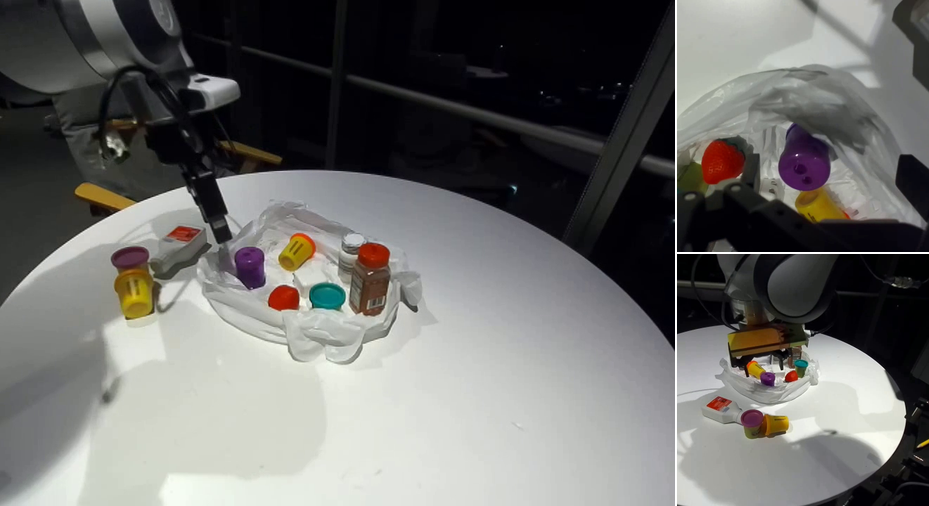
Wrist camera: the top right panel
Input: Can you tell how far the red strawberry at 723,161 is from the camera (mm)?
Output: About 250mm.
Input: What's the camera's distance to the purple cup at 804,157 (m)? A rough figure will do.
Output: Roughly 0.21m from the viewpoint.
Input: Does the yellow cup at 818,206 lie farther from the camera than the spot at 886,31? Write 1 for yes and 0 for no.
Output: 1
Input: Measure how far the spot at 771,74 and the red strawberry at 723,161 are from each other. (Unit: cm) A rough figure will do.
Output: roughly 10cm
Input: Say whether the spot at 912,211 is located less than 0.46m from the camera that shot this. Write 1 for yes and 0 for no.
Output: 1
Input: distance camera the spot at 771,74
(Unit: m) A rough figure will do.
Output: Maybe 0.23m.
